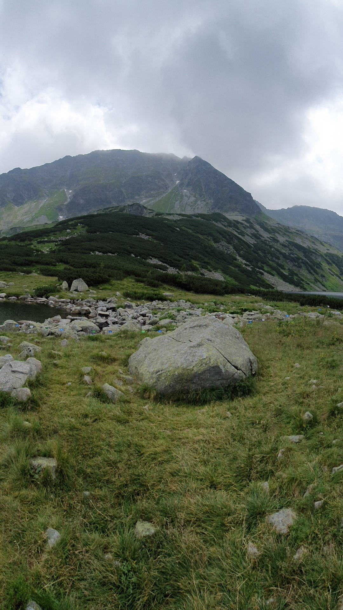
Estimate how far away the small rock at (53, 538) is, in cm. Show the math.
Edge pixels: (48, 528), (48, 549)
True size ≈ 26.1 cm
Size in the image = 549 - 528 = 21 px
Focal length ≈ 260 px
Depth = focal length * true size / size in the image = 260 * 26.1 / 21 = 323.1 cm
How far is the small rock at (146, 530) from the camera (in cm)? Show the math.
Edge pixels: (134, 529), (156, 529)
True size ≈ 28.8 cm
Size in the image = 156 - 134 = 22 px
Depth = focal length * true size / size in the image = 260 * 28.8 / 22 = 340.4 cm
